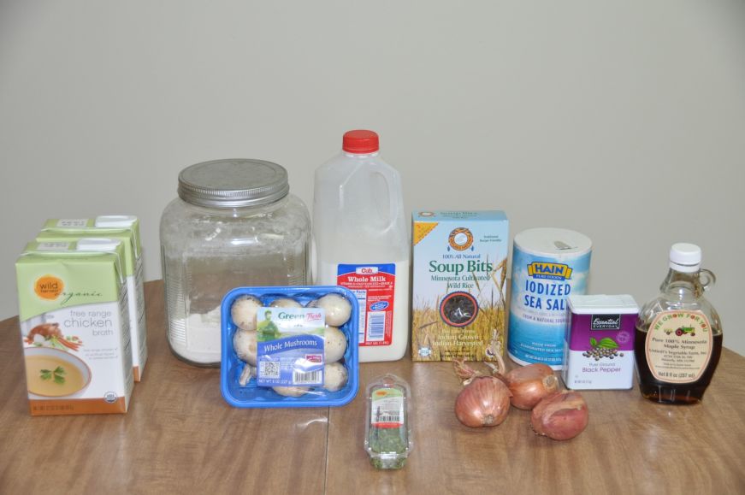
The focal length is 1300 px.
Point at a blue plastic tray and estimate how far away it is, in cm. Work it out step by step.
Position in the image: (268, 393)
Endpoints: (220, 369), (357, 333)
Size in pixels = sqrt((357 - 220)^2 + (369 - 333)^2) = 142 px
True size: about 14.5 cm
Depth = focal length * true size / size in pixels = 1300 * 14.5 / 142 = 132.7 cm
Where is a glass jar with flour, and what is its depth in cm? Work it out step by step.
Position in the image: (227, 245)
Endpoints: (174, 353), (268, 162)
Size in pixels = sqrt((268 - 174)^2 + (353 - 162)^2) = 213 px
True size: about 22.8 cm
Depth = focal length * true size / size in pixels = 1300 * 22.8 / 213 = 139.2 cm
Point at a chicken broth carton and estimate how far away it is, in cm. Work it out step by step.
Position in the image: (75, 327)
Endpoints: (68, 242), (82, 413)
Size in pixels = sqrt((82 - 68)^2 + (413 - 242)^2) = 172 px
True size: about 16.8 cm
Depth = focal length * true size / size in pixels = 1300 * 16.8 / 172 = 127.0 cm
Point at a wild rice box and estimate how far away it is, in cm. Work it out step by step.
Position in the image: (459, 285)
Endpoints: (454, 358), (463, 211)
Size in pixels = sqrt((463 - 454)^2 + (358 - 211)^2) = 147 px
True size: about 15.7 cm
Depth = focal length * true size / size in pixels = 1300 * 15.7 / 147 = 138.8 cm
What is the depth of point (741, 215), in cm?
180.0
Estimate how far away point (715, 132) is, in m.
1.746
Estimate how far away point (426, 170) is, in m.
1.722
